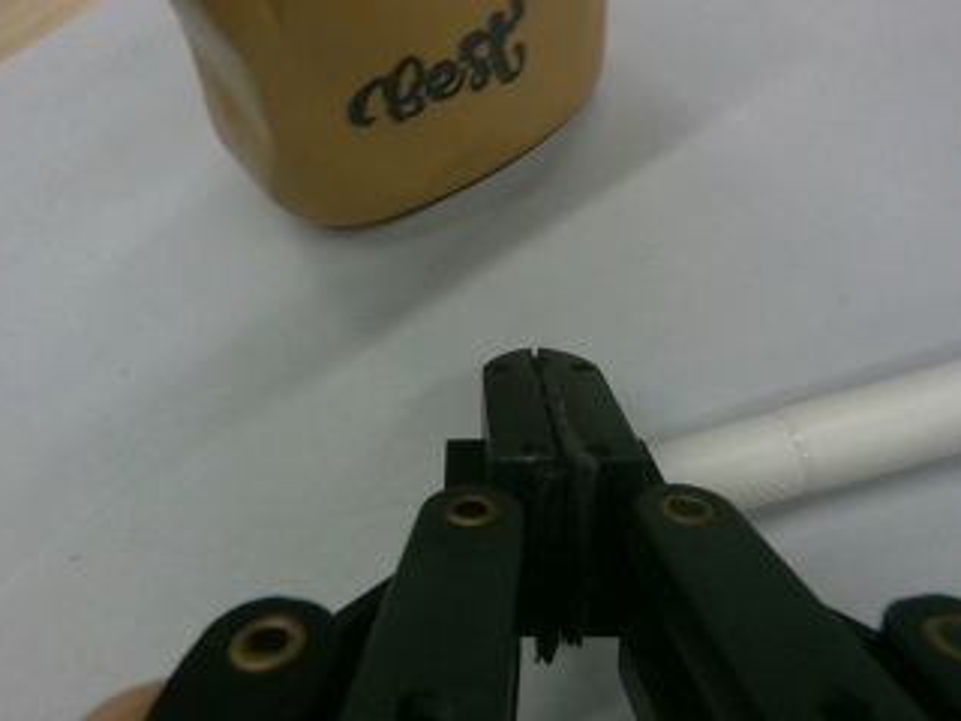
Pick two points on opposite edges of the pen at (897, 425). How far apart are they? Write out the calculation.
Actual size ≈ 1.2 cm
Opposite edges: (885, 382), (908, 466)
Size in pixels = √((908 − 885)² + (466 − 382)²) = 87 px
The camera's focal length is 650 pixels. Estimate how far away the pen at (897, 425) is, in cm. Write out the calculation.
Distance = focal length × actual size ÷ size in pixels = 650 × 1.2 ÷ 87 = 9.0 cm
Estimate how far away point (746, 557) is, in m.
0.060
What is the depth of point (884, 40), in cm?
13.3
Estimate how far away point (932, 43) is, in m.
0.130
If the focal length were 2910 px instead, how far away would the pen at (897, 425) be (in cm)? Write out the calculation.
Distance = focal length × actual size ÷ size in pixels = 2910 × 1.2 ÷ 87 = 40.1 cm
